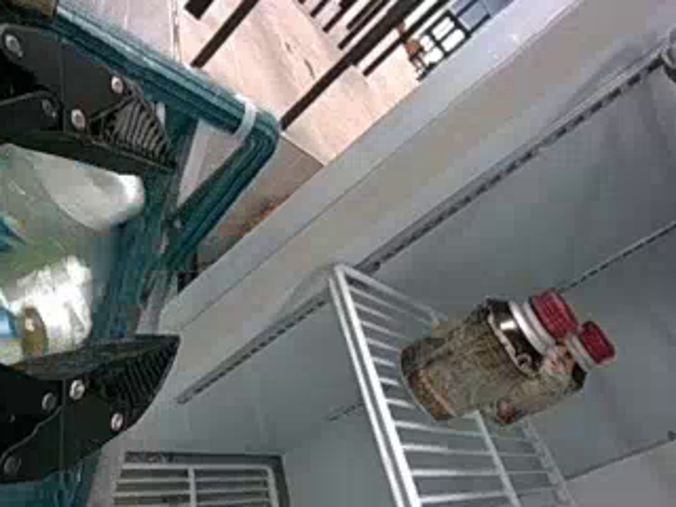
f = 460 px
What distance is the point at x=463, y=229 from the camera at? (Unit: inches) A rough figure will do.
I'd say 17 in.
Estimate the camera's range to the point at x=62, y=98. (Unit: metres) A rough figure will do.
About 0.12 m from the camera.
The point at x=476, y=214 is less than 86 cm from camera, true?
yes
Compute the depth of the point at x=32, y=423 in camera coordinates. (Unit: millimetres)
The point at x=32, y=423 sits about 107 mm away.
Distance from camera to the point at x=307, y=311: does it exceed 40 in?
no
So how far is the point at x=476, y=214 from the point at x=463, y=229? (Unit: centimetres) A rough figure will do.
Straight line: 2 cm.
